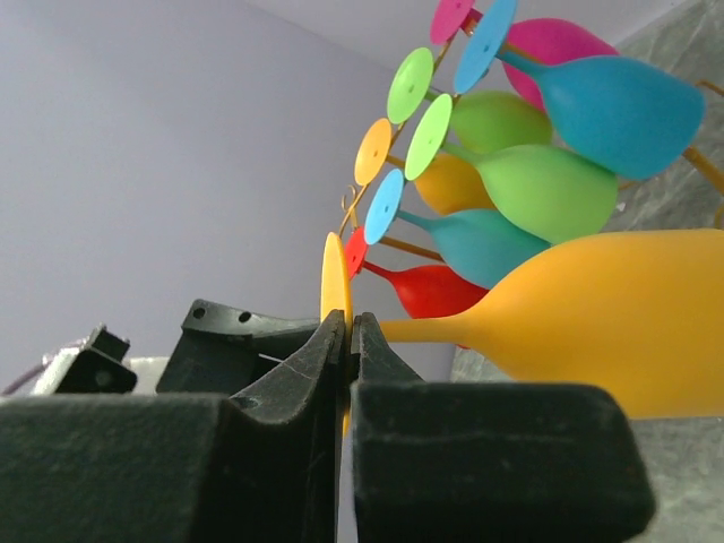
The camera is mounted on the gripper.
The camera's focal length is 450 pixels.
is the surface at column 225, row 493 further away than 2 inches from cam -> nope
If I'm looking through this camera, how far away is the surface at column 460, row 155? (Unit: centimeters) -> 37.8 centimeters
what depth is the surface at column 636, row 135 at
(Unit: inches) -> 12.8 inches
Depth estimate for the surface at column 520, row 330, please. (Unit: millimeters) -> 158 millimeters
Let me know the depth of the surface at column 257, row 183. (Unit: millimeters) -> 763 millimeters
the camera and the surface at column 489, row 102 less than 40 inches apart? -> yep
